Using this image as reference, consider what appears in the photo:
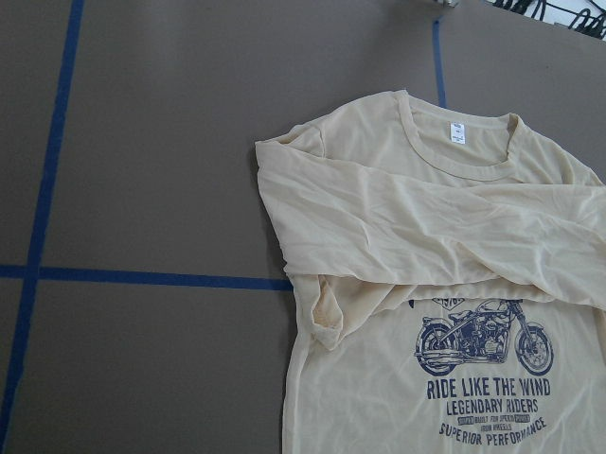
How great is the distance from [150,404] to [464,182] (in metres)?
0.392

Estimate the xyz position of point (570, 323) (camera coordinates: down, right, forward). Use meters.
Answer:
(0.107, 0.305, 0.501)

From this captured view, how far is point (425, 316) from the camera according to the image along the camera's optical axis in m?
0.438

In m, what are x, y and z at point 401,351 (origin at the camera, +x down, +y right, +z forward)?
(0.116, 0.093, 0.419)

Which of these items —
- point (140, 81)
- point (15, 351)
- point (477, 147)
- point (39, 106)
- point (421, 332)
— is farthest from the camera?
point (477, 147)

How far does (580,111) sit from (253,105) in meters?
0.468

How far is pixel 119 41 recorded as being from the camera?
1.338 feet

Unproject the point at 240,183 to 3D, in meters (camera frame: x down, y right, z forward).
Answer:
(-0.044, -0.059, 0.413)

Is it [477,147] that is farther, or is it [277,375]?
[477,147]

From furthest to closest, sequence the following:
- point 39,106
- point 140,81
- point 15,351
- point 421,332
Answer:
1. point 421,332
2. point 140,81
3. point 39,106
4. point 15,351

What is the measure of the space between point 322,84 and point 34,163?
28.5cm

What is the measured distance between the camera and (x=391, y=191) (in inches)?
18.21

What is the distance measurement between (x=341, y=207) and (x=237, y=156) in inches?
4.43

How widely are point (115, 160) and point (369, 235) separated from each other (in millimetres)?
243

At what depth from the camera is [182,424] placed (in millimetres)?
342

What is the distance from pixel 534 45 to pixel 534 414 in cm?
48.2

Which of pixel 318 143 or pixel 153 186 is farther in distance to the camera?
pixel 318 143

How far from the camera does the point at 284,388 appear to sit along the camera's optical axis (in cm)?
37.5

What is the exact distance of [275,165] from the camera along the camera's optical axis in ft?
1.389

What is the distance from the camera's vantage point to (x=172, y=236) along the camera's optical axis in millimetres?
377

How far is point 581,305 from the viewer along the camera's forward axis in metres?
0.515

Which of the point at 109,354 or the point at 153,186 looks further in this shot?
the point at 153,186

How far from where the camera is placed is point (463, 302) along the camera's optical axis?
0.458 m
